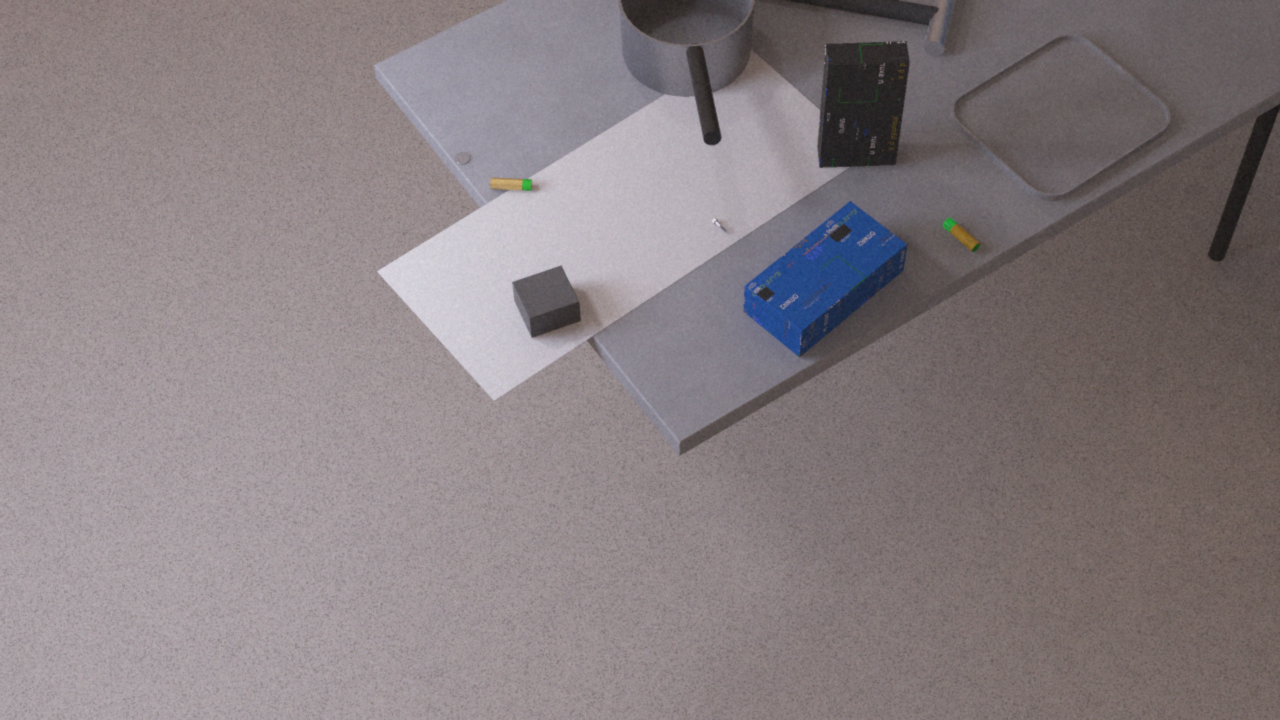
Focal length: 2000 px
Tell me how far into the scene the box near (824, 278) sits, measured from the camera.
230 cm.
Tell me: the battery near (961, 234) or the surface at (404, 425), which is nearer the camera?
That's the battery near (961, 234).
What's the distance to the surface at (692, 25) from the camera position?
Roughly 259 cm.
Do you think the surface at (626, 56) or the surface at (269, 508) is closer to the camera?
Going with the surface at (626, 56).
Compared with the surface at (275, 502), is the surface at (1083, 116) closer to the camera?
yep
